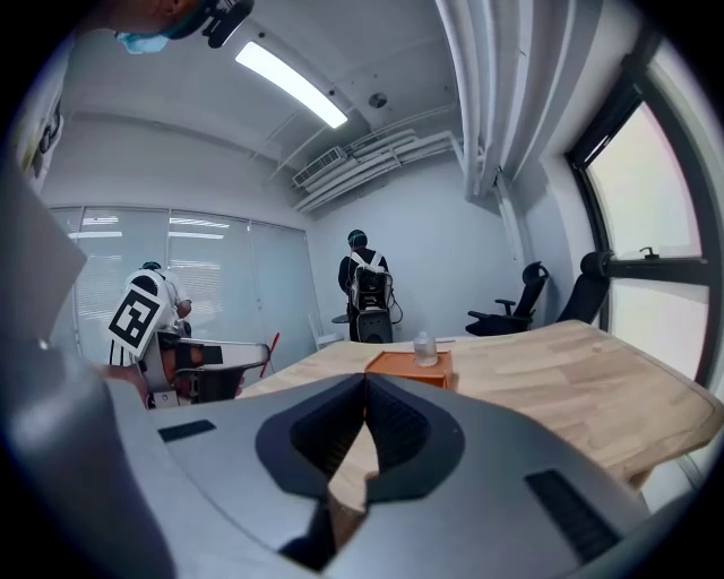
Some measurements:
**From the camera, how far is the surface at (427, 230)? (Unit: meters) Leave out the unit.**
2.171

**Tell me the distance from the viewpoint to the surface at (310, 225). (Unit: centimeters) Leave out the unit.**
305.7

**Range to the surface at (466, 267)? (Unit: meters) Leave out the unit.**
1.953

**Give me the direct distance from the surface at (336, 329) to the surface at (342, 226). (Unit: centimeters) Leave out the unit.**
178.0

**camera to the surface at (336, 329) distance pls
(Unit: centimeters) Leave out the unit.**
290.7

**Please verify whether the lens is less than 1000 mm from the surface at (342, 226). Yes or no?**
no

